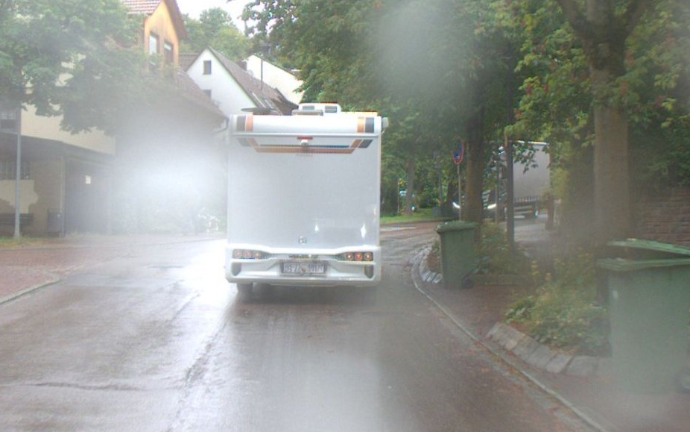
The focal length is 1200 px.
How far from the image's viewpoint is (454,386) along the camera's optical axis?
9.95m

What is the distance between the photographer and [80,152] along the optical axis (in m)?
39.4

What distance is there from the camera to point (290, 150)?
55.3 ft

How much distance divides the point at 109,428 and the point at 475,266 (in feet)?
42.6

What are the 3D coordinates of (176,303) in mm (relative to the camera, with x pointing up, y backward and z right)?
(-1156, -16758, -2359)

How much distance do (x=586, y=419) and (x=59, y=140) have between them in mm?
36434

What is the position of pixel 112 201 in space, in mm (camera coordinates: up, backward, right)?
(473, -42191, -8189)

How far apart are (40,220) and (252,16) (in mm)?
19634

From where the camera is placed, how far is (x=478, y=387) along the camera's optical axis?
32.1 ft

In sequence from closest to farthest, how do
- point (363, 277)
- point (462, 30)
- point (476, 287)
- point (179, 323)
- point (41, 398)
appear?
point (41, 398), point (179, 323), point (363, 277), point (462, 30), point (476, 287)

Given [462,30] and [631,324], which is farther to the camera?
[462,30]

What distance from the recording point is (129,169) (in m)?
42.7

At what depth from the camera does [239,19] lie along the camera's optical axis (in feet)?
67.1

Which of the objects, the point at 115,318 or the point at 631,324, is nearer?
the point at 631,324

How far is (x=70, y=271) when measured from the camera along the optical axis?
22.8 m

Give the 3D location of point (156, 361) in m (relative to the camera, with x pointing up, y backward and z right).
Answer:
(-1.29, -11.16, -1.76)

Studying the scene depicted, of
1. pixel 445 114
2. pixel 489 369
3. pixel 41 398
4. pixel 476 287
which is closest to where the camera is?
pixel 41 398

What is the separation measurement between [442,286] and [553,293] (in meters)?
7.64

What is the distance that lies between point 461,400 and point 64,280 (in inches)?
515

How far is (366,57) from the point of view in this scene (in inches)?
971

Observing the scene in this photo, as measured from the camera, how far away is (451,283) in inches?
801

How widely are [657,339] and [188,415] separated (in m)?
3.67
